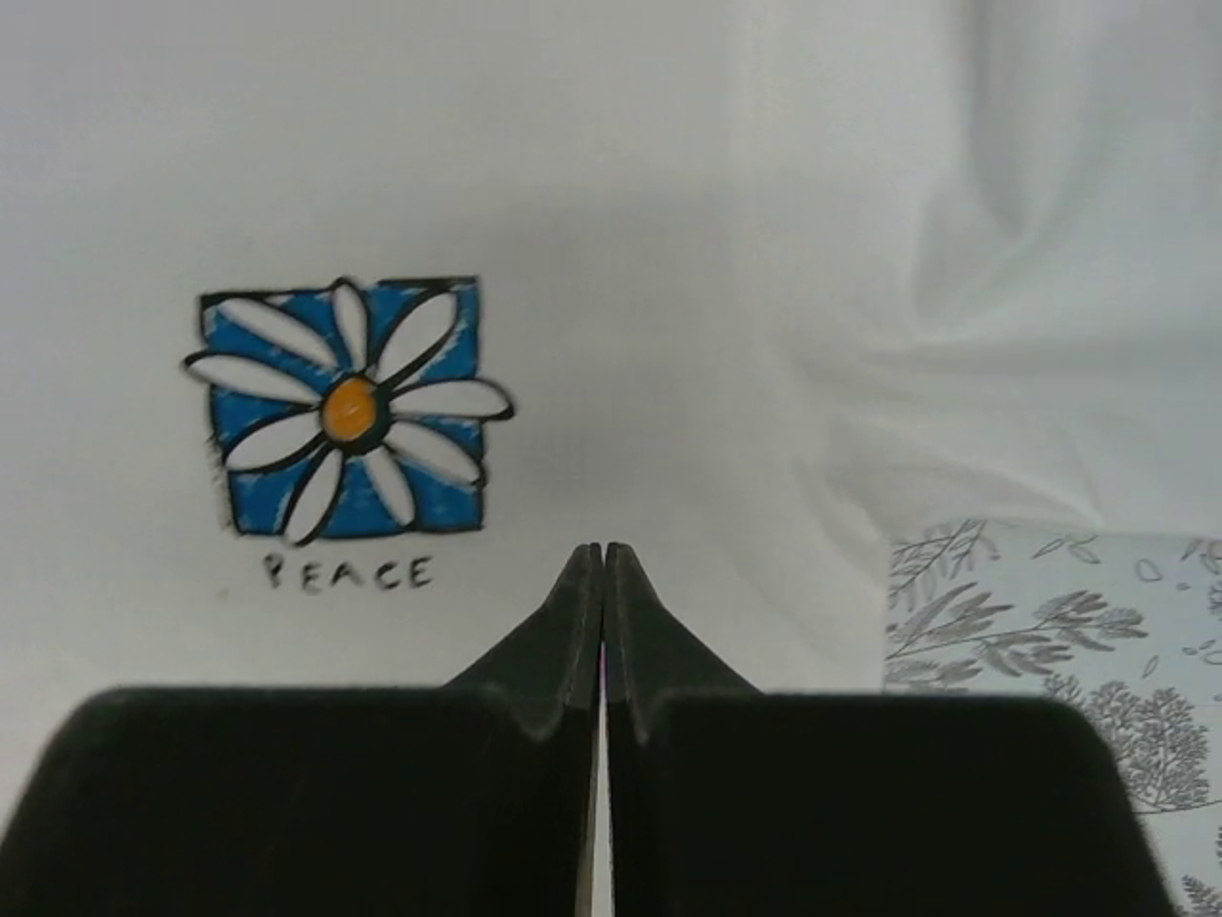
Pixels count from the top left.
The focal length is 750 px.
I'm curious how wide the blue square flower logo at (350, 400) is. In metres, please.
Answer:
Around 0.08 metres.
